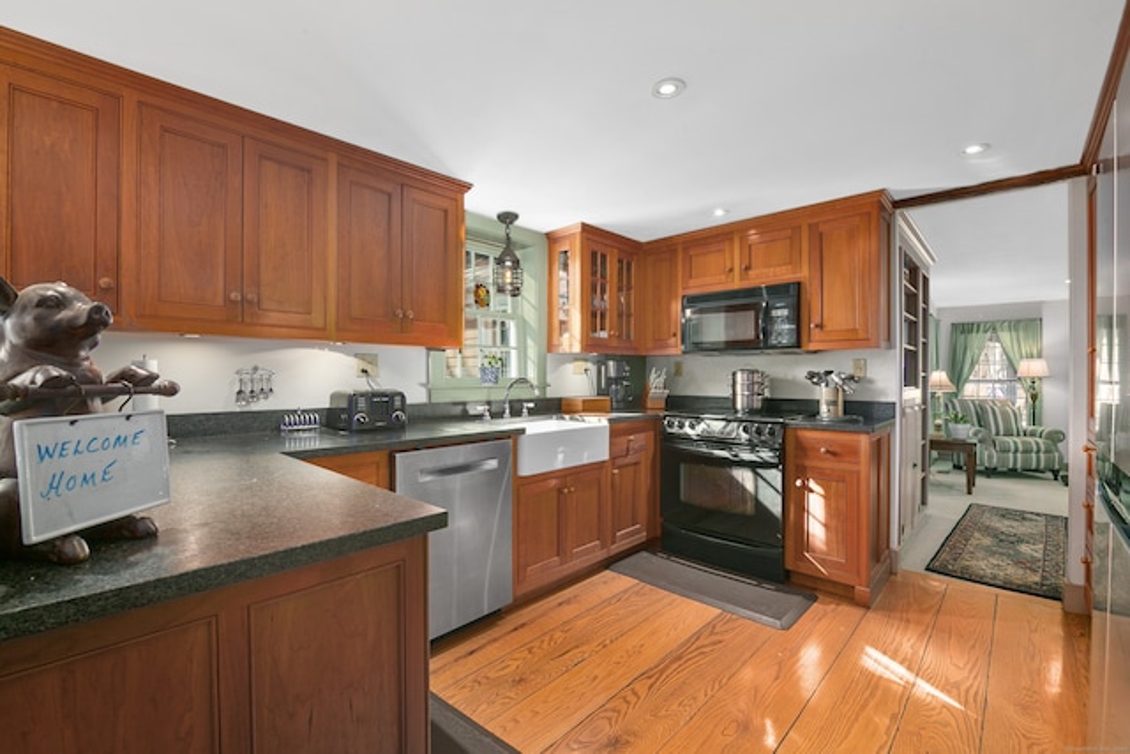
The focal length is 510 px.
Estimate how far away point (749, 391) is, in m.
3.520
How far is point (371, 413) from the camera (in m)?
2.449
